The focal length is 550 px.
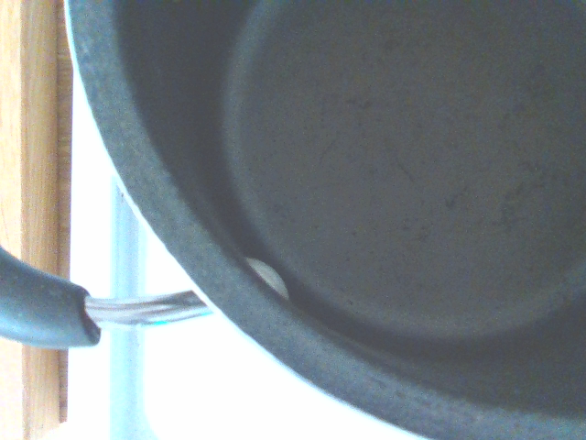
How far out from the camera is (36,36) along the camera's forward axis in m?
0.207

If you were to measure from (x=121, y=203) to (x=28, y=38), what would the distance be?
0.068 m

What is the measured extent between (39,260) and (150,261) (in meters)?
0.041

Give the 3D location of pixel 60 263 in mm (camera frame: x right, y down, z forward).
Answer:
(-91, 19, 219)

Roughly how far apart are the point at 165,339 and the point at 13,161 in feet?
0.280

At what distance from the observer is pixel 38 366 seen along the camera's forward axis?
0.208 metres

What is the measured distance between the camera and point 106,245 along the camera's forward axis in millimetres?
207

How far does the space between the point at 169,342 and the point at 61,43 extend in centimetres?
12.3

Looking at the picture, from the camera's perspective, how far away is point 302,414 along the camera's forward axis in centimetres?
20.3

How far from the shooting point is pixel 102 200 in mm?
208

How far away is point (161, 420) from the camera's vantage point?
204 millimetres

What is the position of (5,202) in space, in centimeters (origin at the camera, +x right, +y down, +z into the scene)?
(-10.5, -0.5, 20.4)

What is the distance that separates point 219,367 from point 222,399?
12 millimetres

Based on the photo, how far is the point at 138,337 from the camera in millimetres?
205

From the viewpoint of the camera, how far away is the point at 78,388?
0.205m

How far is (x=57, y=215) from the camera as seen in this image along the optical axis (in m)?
0.217

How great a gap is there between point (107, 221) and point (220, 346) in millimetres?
63

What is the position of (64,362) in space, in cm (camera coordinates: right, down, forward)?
(-8.8, 5.7, 21.6)
